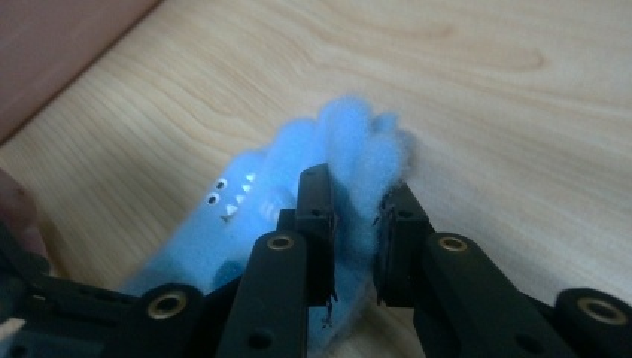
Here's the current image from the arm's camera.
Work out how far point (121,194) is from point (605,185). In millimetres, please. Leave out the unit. 204
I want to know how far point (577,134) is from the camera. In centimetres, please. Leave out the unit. 11.7
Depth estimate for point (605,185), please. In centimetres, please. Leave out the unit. 10.7
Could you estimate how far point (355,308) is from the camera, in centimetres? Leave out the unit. 10.0
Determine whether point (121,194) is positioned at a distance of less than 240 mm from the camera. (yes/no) yes
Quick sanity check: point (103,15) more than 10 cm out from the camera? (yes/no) yes
